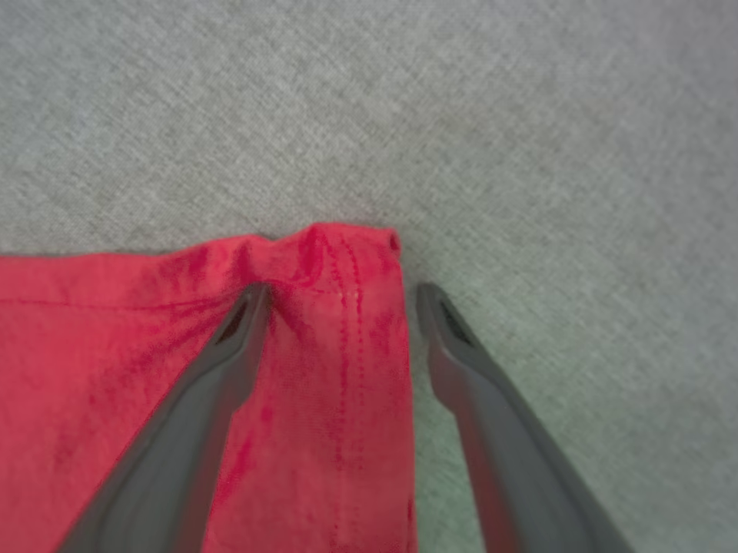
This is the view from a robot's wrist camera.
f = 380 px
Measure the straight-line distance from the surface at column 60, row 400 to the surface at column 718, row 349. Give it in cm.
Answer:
They're about 18.1 cm apart.
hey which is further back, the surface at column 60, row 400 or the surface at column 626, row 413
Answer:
The surface at column 626, row 413 lies farther out.
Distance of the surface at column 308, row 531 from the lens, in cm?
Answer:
The surface at column 308, row 531 sits about 9.9 cm away.
